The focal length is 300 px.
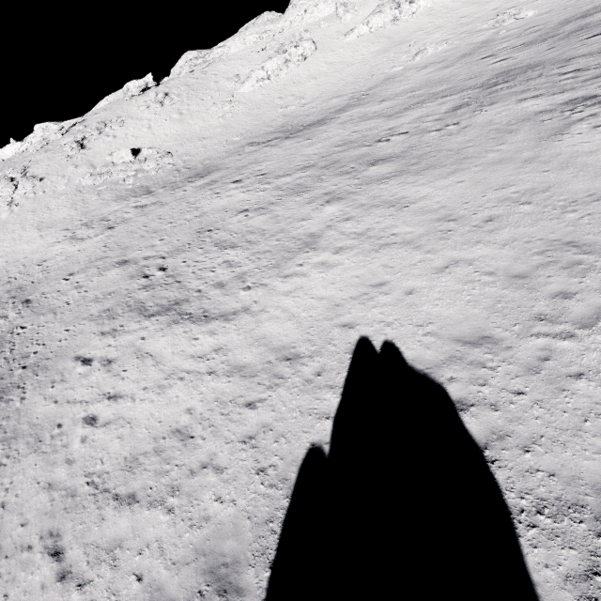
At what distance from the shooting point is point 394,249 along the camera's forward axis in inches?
477

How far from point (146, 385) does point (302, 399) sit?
21.0 feet

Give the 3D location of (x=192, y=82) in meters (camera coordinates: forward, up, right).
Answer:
(45.09, 32.76, -16.28)

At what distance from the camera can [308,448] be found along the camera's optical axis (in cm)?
802

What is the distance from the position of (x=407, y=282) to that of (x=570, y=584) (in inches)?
310

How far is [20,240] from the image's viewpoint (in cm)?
2930

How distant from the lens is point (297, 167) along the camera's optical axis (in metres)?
21.2

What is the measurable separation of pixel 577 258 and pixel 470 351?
420 cm

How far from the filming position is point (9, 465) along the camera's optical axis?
10.4m

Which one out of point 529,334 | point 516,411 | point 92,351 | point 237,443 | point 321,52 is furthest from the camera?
point 321,52

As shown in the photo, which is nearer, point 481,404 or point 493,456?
point 493,456

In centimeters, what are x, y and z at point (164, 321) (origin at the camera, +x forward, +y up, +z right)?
(1384, -97, -625)

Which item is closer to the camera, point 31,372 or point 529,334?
point 529,334

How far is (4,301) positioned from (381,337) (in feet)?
82.3

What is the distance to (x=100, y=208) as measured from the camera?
29453mm

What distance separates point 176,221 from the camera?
70.2 ft

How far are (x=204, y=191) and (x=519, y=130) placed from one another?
20.8 metres

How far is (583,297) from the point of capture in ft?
25.4

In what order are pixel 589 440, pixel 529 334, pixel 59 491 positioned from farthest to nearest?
pixel 59 491
pixel 529 334
pixel 589 440

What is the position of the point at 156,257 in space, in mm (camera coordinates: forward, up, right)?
(18312, 2604, -8784)

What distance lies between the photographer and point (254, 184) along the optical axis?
21.6m

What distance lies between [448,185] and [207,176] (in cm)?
2149

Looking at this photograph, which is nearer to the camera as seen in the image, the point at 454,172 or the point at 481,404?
the point at 481,404
